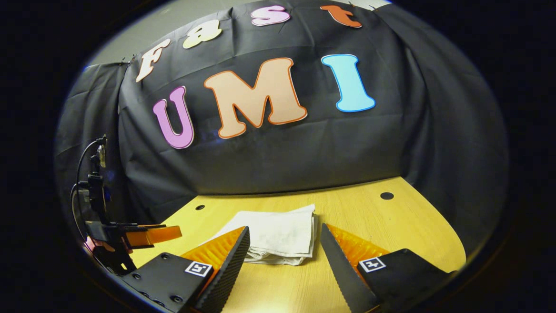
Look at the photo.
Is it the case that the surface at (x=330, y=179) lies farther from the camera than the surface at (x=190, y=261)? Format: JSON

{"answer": true}

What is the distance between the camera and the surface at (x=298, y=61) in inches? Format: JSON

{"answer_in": 19}

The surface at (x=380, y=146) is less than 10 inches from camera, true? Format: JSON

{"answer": false}

